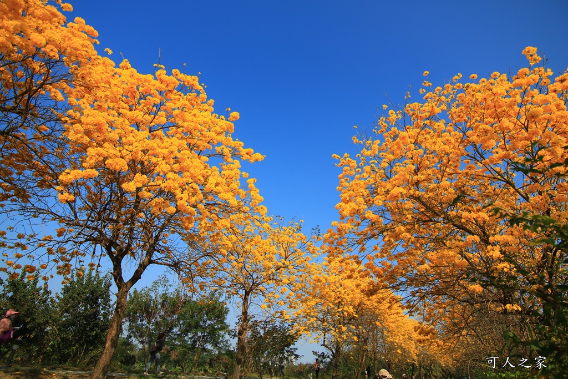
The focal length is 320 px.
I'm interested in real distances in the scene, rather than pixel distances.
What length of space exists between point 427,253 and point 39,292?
53.0 ft

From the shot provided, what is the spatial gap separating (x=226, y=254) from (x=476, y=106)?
23.7 feet

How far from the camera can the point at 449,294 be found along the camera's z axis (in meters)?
6.05

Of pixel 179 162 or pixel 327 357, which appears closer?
pixel 179 162

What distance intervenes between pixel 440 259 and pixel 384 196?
6.35 feet

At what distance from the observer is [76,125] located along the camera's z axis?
562cm

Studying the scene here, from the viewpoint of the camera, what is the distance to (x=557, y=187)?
532 centimetres

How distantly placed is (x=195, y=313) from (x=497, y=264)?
24.2m

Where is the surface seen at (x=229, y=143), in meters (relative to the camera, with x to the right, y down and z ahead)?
(-1.31, -1.11, 7.62)

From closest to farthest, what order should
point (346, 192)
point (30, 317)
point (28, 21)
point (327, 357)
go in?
point (28, 21) → point (346, 192) → point (30, 317) → point (327, 357)

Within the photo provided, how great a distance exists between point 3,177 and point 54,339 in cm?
1171

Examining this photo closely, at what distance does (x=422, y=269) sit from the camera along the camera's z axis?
643cm

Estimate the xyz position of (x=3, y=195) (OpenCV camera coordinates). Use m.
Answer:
(-5.92, 0.12, 6.65)

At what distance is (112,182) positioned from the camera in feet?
21.3

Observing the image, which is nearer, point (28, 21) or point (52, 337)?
point (28, 21)

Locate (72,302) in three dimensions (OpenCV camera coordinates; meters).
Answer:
(-10.62, 5.70, 15.87)

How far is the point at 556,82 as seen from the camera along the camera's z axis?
20.0ft

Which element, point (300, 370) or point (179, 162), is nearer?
point (179, 162)

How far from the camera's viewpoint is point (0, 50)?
14.4 ft

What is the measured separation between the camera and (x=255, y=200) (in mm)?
8695

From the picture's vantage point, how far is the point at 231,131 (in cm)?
755

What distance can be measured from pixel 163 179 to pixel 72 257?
11.2 ft

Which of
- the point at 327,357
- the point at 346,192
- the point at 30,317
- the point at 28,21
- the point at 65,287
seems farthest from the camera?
the point at 327,357
